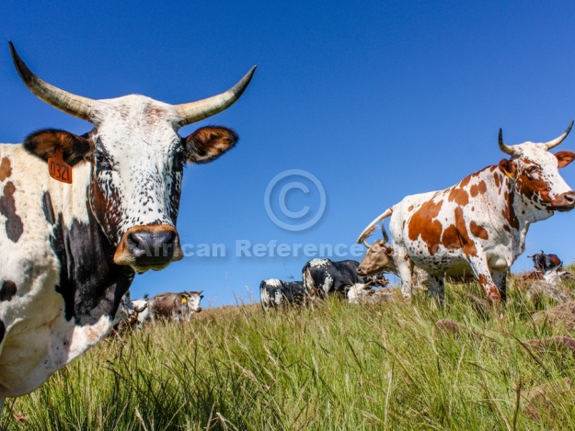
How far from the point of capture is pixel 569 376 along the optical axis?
316 cm

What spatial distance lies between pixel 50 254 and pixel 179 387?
5.12ft

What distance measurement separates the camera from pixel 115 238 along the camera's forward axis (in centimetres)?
299

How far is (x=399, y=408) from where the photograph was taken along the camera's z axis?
2.76 meters

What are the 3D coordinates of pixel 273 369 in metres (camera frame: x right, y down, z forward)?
(-0.10, 1.18, 4.00)

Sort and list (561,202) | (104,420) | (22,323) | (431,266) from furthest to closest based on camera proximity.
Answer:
(431,266) > (561,202) > (104,420) > (22,323)

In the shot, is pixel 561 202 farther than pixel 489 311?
Yes

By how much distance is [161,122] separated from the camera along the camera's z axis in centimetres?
325

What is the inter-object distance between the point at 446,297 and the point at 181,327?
3839mm

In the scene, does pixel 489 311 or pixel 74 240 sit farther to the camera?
pixel 489 311

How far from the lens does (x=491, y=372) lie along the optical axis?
2.84 metres

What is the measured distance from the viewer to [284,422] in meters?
2.94

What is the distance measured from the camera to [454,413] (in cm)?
270

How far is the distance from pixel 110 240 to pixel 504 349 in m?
2.70

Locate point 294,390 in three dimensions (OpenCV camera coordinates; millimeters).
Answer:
(51, 1199, 3584)

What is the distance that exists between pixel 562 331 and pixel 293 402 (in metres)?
2.29

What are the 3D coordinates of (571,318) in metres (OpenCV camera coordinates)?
(2.33, 0.85, 4.24)

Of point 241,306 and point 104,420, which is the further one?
point 241,306

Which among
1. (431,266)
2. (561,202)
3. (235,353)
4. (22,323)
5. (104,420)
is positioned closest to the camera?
(22,323)

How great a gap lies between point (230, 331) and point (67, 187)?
9.80ft

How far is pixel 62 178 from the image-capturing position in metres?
3.08

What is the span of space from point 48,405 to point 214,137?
2.15 m

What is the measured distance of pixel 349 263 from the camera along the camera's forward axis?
17.3 m
